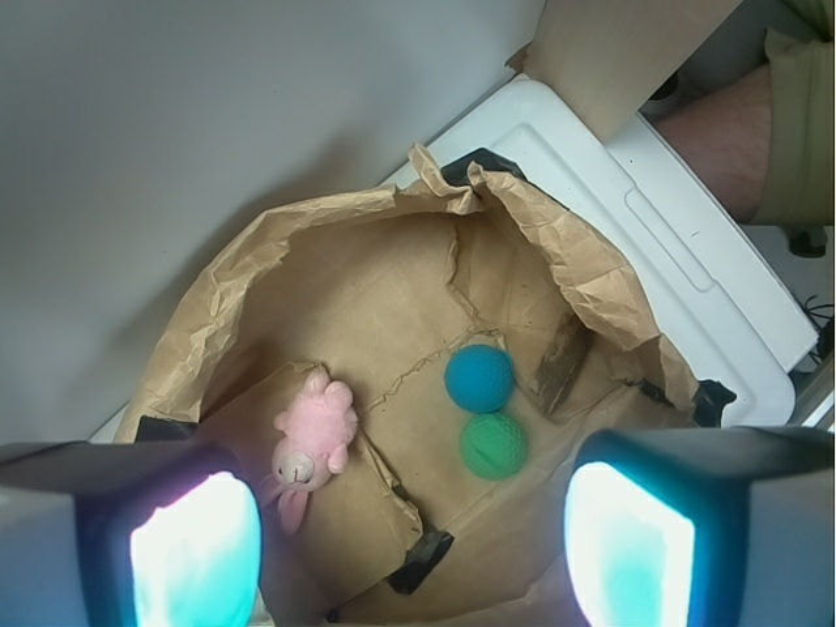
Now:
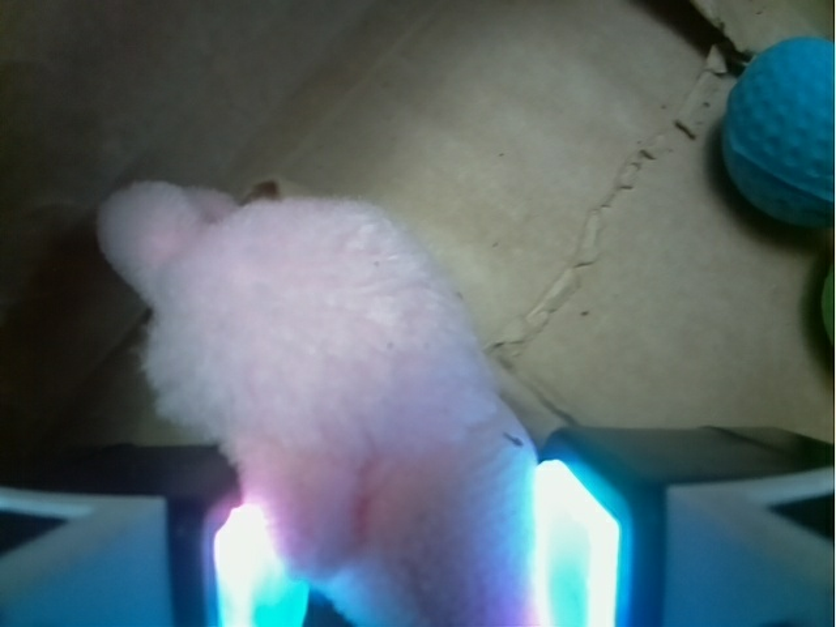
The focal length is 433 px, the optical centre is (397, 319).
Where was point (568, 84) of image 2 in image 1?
[411, 326]
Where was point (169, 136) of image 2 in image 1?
[270, 327]
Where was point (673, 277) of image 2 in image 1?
[419, 405]
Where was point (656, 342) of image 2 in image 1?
[404, 424]
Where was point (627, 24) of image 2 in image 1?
[447, 301]
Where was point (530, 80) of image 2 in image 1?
[397, 321]
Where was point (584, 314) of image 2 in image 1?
[384, 409]
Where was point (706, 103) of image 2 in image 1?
[463, 343]
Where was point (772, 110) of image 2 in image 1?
[451, 373]
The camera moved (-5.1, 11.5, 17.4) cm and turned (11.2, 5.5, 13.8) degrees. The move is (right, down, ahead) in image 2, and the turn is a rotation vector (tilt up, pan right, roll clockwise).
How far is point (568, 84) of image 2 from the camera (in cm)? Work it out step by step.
In image 1: (411, 326)
Lens distortion: too large to triangulate
Estimated depth ≈ 9.9 cm
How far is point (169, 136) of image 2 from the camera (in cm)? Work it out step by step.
In image 1: (270, 327)
Lens distortion: too large to triangulate
Estimated depth ≈ 8.2 cm
